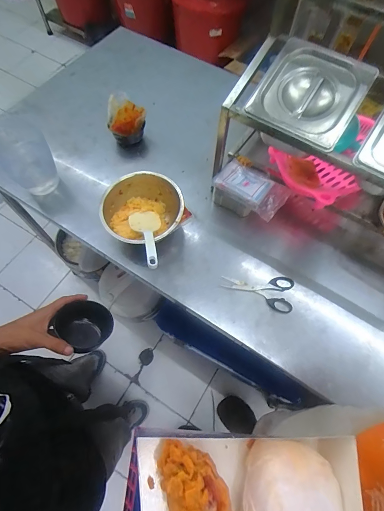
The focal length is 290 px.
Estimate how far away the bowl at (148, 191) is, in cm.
62.3
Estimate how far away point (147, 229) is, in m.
0.558
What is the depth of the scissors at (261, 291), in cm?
60.3
